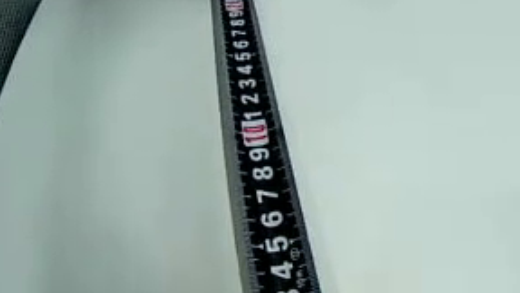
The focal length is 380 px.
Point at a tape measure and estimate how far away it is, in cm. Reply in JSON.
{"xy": [280, 279], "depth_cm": 13.2}
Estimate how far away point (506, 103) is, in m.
0.18
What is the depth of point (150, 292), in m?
0.14
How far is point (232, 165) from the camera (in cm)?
16.2
